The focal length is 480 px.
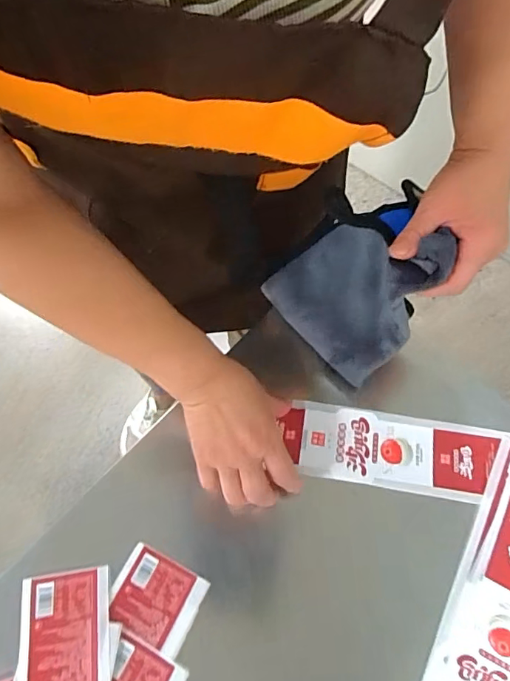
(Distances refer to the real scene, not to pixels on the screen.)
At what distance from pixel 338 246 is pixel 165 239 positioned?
0.175 meters

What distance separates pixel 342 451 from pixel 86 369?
0.795 metres

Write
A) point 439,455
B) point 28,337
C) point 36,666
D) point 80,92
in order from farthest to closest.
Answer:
point 28,337 → point 439,455 → point 36,666 → point 80,92

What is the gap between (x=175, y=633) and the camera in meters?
0.400

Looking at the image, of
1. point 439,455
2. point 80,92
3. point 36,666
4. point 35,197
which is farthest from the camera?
point 439,455

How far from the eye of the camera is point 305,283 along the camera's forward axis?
0.492 meters

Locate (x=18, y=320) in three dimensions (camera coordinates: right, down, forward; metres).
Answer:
(-0.559, -0.046, 1.141)

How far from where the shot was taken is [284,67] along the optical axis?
0.234 m

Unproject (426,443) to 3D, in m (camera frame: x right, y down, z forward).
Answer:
(0.167, 0.099, 0.470)

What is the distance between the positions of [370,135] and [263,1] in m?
0.091

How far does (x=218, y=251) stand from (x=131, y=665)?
38.0cm

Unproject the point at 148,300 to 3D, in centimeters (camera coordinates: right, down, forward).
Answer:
(-8.2, -3.1, 37.5)

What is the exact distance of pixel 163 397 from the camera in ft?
3.291

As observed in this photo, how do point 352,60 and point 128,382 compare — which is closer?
point 352,60

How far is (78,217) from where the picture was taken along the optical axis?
338 mm

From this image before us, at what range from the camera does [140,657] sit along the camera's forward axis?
39.4 cm

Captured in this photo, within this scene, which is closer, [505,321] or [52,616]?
[52,616]

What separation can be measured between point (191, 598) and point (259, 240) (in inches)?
13.43

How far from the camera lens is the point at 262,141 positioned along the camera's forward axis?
27.9 centimetres

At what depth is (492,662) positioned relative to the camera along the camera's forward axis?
0.390m

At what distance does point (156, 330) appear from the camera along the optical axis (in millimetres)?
376

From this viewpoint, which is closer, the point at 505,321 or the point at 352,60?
the point at 352,60

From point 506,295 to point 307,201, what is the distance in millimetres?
902
